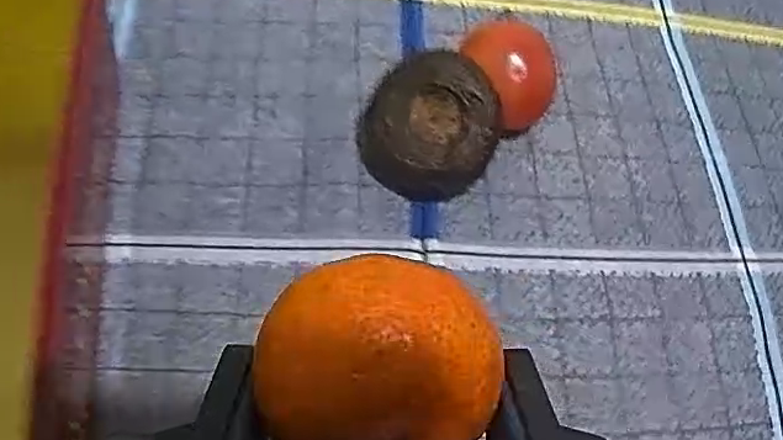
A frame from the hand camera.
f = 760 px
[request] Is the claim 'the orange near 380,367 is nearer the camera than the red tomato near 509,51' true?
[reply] Yes
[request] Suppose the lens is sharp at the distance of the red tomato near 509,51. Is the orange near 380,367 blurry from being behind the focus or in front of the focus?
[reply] In front of the focus
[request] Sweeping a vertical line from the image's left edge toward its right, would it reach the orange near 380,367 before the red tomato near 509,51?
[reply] Yes
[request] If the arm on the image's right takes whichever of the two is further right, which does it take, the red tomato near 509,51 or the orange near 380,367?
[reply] The red tomato
